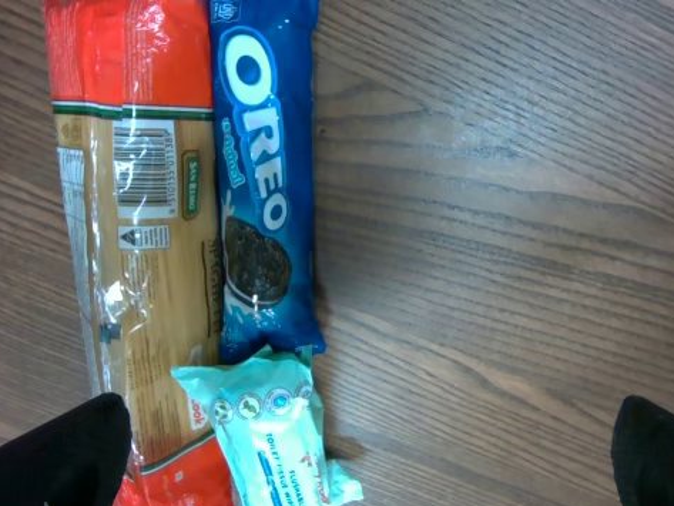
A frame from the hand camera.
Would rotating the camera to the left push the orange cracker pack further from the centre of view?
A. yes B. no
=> B.
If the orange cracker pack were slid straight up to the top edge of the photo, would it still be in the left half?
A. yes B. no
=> A.
